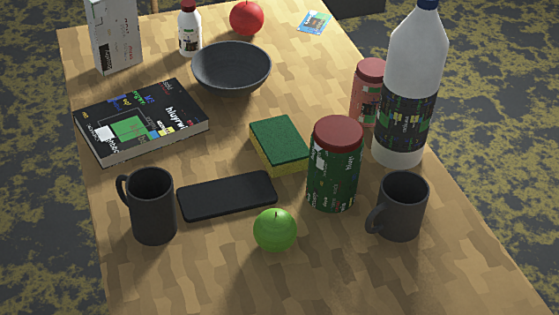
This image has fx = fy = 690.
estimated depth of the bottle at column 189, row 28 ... 1353 mm
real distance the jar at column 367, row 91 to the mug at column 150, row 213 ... 441 mm
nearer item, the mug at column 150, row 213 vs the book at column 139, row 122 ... The mug
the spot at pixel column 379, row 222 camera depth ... 1071 mm
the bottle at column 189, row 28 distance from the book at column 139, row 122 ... 248 mm
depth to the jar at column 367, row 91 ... 1202 mm
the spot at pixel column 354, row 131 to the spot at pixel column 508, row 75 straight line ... 1711 mm
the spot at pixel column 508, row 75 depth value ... 2564 mm
